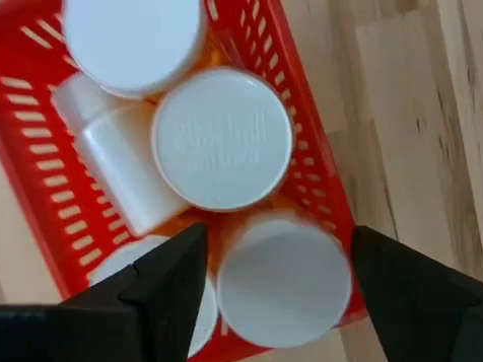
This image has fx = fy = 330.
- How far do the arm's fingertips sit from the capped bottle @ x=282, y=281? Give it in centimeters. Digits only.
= 1.3
